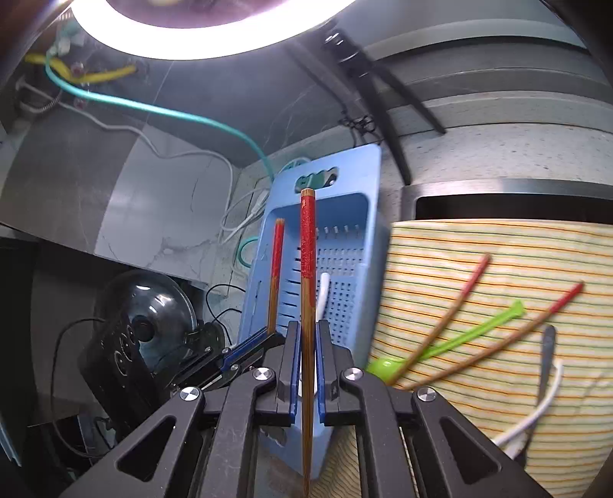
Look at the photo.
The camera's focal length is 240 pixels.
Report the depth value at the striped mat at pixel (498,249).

Roughly 16.6 centimeters from the viewpoint.

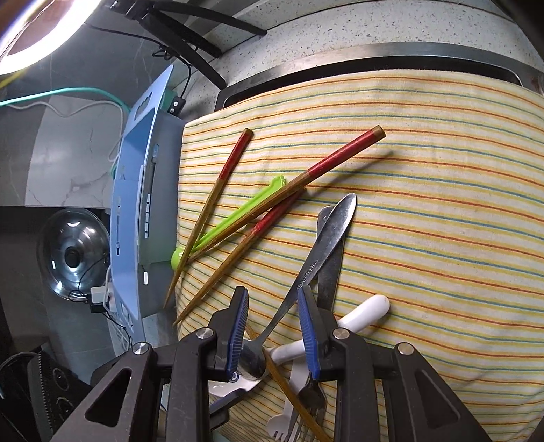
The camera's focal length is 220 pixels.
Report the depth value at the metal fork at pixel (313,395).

Roughly 11.4 centimeters from the viewpoint.

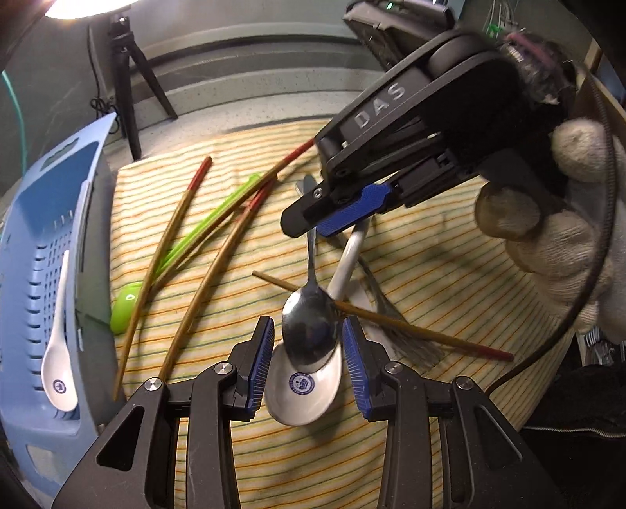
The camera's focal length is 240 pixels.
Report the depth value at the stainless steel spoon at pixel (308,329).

Roughly 12.3 centimeters from the viewpoint.

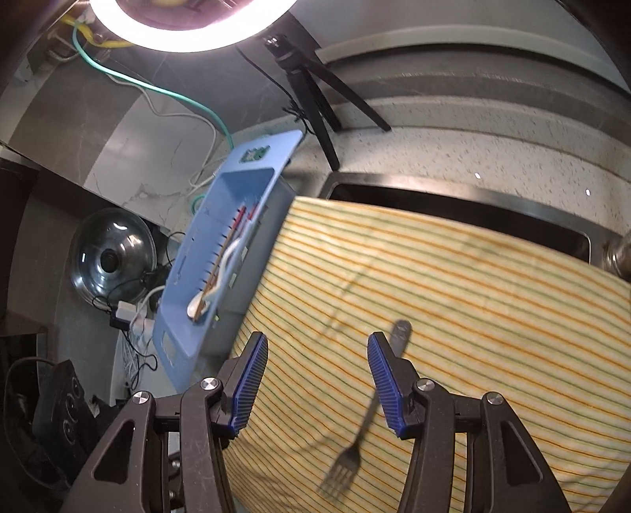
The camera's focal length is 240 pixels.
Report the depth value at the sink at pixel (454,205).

Roughly 22.4 centimeters from the viewpoint.

